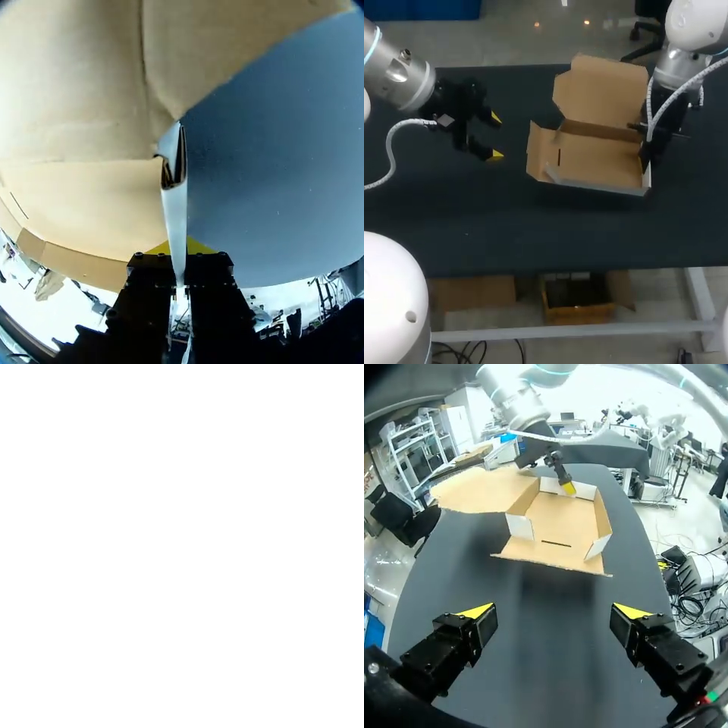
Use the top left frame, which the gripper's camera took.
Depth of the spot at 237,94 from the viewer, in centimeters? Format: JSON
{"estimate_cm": 11.4}
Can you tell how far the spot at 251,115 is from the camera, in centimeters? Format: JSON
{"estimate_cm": 11.8}
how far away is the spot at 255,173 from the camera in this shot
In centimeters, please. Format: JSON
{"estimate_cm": 13.8}
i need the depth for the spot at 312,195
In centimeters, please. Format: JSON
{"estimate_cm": 13.1}
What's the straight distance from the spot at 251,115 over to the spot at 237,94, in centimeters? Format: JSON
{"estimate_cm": 2.1}
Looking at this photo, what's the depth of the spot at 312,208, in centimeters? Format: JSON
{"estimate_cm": 13.6}
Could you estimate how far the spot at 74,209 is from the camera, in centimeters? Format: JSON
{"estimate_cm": 13.8}
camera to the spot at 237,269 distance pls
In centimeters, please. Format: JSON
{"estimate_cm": 19.8}
